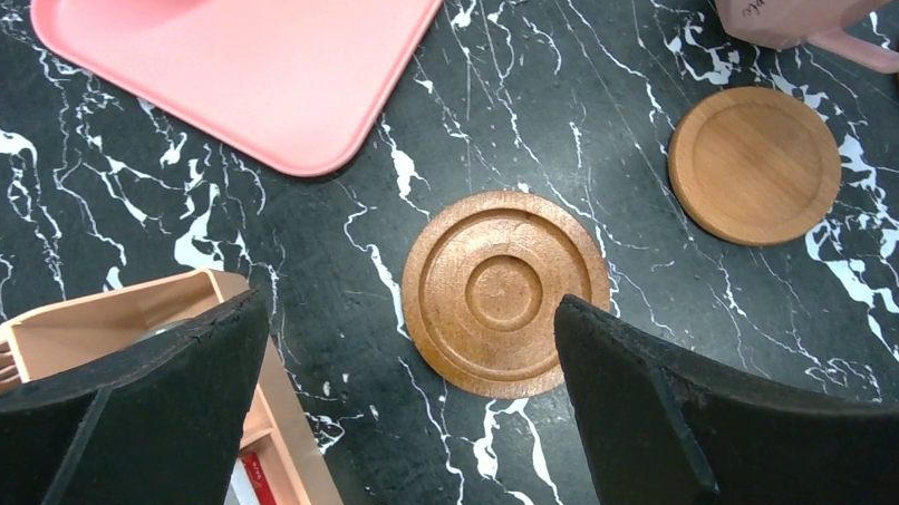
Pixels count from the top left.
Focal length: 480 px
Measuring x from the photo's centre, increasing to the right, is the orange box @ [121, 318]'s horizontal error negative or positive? negative
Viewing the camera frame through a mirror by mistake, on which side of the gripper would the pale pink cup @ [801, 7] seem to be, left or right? left
